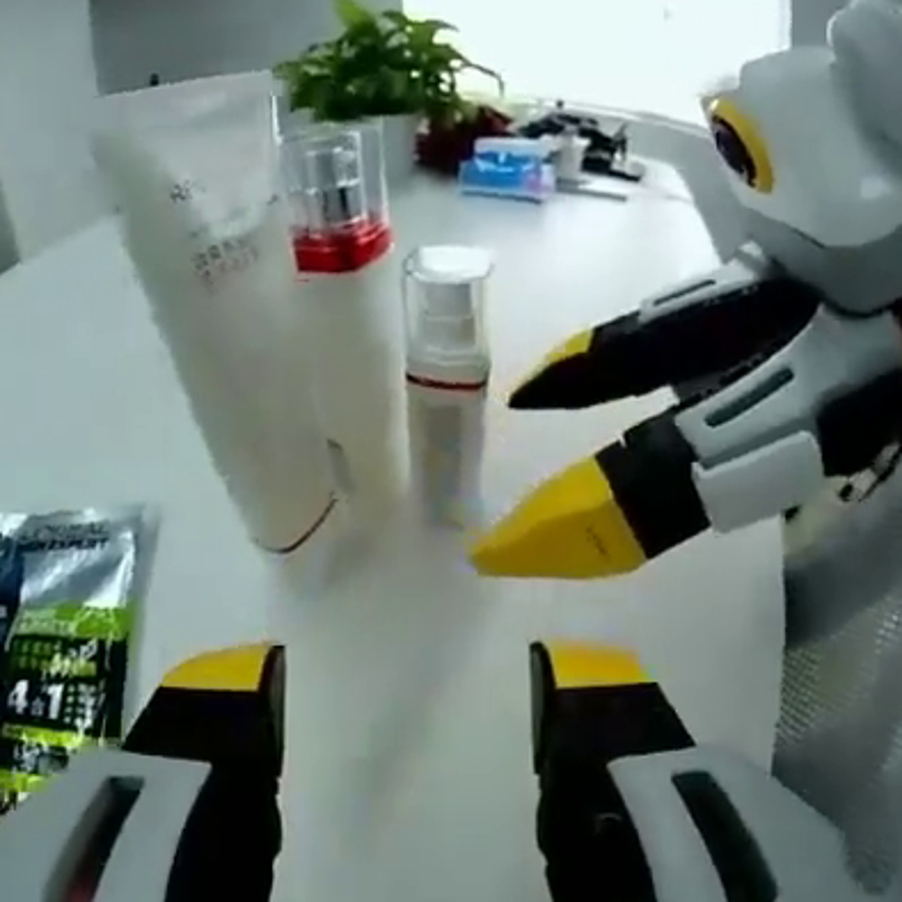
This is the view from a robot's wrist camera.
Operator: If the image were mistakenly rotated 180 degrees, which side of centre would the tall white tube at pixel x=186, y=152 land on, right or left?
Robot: right
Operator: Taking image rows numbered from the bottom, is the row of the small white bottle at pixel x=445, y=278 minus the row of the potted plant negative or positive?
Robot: negative
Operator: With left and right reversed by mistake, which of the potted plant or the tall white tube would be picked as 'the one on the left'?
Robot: the potted plant
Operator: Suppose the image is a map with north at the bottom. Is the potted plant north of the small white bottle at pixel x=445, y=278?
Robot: no
